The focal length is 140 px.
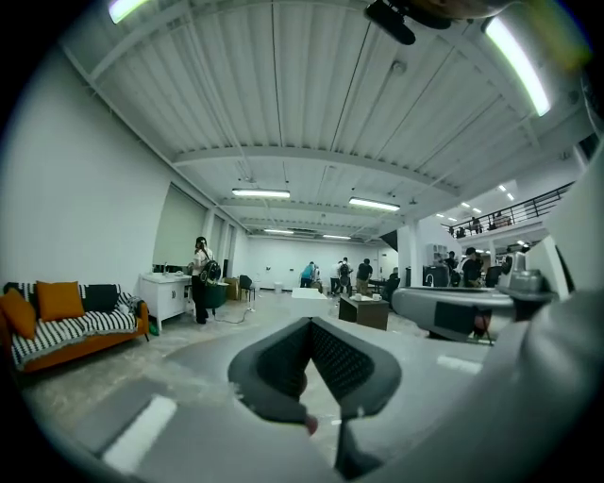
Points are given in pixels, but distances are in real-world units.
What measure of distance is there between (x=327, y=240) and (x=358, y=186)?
2.667 meters

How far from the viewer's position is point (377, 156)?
5.920 ft

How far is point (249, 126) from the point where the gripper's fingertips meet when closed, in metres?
2.166

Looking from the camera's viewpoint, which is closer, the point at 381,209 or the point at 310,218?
the point at 381,209

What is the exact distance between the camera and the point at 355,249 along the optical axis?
5.225m

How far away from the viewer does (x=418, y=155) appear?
157.9 cm

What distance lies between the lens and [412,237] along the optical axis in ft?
10.694

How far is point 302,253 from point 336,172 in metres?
3.286

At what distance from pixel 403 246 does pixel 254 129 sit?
15.208 feet

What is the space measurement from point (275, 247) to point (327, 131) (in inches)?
164.57

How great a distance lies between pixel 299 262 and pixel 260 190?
3135mm

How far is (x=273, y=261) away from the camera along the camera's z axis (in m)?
5.058

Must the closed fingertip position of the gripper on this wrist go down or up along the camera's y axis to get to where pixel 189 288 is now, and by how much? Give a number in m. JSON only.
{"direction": "down", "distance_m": 0.768}

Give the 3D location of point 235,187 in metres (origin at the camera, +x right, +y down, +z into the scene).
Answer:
(-1.592, -1.275, 2.919)

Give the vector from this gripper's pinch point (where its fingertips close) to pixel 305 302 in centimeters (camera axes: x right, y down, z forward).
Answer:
(-1.9, 107.2, 249.3)

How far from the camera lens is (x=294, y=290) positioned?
3465 mm

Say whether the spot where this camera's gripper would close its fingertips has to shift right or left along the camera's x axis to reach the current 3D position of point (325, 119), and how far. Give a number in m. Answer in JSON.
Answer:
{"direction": "right", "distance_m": 0.216}

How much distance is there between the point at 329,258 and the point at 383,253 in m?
2.109

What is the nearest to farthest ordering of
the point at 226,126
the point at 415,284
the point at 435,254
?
the point at 226,126 < the point at 415,284 < the point at 435,254

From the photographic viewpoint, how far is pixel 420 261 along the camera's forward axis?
3086mm

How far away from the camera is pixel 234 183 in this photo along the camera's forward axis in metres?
2.758

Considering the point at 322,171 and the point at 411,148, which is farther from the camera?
the point at 322,171

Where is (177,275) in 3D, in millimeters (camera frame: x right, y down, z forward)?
(-2372, 604, 2092)

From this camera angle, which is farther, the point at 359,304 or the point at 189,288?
the point at 189,288

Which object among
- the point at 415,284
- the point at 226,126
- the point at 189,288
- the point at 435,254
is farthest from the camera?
the point at 435,254

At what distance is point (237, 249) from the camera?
15.564 feet

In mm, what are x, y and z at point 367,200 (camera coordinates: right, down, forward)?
(1172, -819, 2529)
